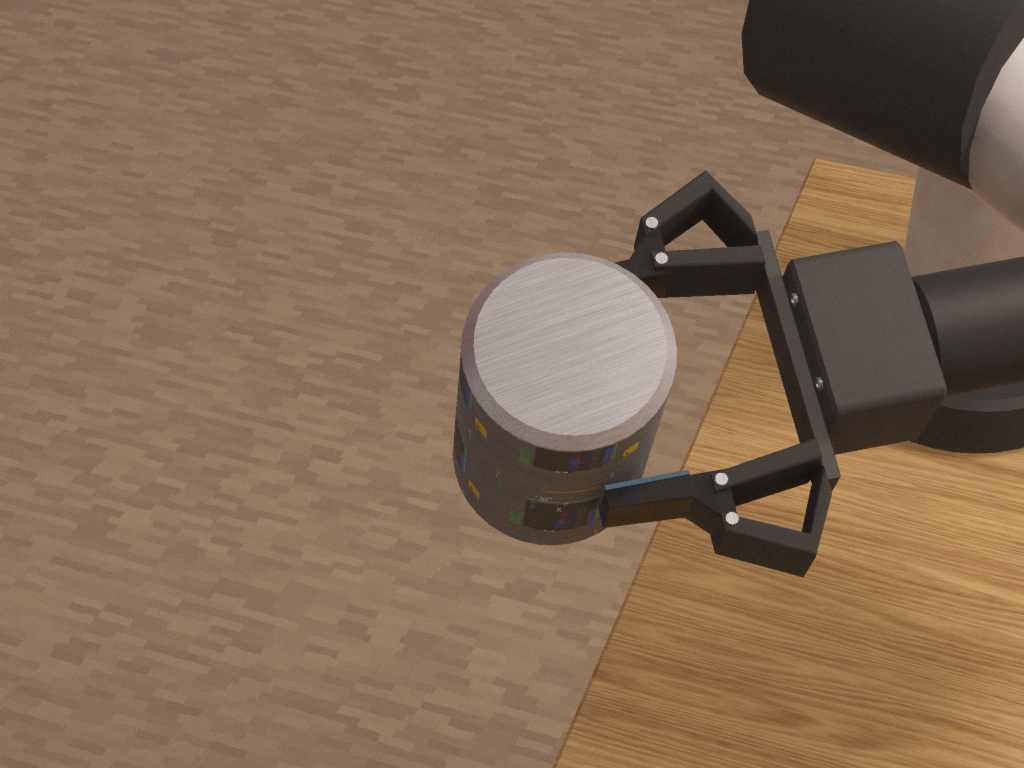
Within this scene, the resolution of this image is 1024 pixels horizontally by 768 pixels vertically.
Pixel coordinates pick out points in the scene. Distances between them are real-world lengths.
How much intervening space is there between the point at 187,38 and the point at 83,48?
0.469 feet

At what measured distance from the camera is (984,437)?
3.344 ft

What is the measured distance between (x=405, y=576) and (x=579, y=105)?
2.936 ft

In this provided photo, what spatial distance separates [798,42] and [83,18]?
7.507 feet

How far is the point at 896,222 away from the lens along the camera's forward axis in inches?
46.25

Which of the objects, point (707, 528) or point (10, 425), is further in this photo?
point (10, 425)

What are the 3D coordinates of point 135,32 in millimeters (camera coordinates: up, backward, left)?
(491, -2948, 526)

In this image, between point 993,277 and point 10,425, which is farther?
point 10,425

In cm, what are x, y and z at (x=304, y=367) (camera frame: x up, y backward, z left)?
(1.9, -240.7, 23.7)

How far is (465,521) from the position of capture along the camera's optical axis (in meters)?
2.22

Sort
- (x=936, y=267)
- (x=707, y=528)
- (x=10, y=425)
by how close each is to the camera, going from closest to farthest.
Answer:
1. (x=707, y=528)
2. (x=936, y=267)
3. (x=10, y=425)

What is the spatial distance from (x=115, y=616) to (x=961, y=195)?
4.379 ft

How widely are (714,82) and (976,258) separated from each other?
1.92 metres

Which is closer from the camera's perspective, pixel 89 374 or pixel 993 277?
pixel 993 277

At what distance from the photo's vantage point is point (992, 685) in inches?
36.18

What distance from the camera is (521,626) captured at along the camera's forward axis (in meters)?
2.11

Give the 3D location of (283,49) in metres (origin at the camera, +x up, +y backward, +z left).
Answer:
(0.463, -2.919, 0.316)

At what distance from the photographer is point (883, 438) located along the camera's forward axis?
30.87 inches

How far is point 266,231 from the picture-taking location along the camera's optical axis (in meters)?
2.60

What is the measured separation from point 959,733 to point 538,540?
0.740 feet

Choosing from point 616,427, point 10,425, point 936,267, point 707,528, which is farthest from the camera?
point 10,425

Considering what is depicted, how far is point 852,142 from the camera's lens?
276.1 cm

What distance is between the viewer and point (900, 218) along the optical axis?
1178 millimetres
